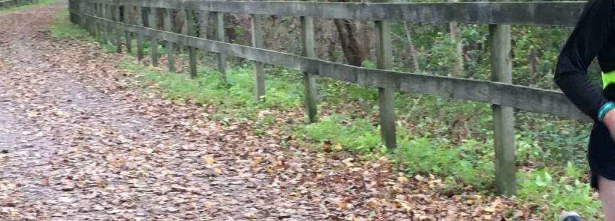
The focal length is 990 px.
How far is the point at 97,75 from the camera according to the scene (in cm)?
1586

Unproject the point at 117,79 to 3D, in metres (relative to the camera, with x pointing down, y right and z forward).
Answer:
(-0.47, -2.79, 15.17)

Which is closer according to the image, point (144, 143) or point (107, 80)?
point (144, 143)

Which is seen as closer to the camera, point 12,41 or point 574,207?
point 574,207

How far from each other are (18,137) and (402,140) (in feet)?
12.6

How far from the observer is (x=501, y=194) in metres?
6.45

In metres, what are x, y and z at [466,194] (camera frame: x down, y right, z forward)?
(0.58, 1.08, 6.65)

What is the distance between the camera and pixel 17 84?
1478cm

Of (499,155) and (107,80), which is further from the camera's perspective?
(107,80)

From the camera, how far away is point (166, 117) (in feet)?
35.9

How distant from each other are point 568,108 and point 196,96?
747 cm

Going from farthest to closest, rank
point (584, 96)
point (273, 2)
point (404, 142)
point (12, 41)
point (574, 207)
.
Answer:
point (12, 41) → point (273, 2) → point (404, 142) → point (574, 207) → point (584, 96)

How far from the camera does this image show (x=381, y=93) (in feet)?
26.2

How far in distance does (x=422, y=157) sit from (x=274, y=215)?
157 centimetres

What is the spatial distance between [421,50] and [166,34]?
4442 mm

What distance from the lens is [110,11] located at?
22.1 meters

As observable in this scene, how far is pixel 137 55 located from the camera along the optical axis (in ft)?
60.8

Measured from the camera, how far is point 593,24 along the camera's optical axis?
329cm

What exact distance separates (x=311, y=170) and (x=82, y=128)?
3304mm

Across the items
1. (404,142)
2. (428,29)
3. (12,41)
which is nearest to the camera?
(404,142)

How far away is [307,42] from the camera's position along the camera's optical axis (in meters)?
9.77

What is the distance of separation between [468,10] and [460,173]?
124cm

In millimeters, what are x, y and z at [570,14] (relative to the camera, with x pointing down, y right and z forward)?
(-532, 1455, 5330)
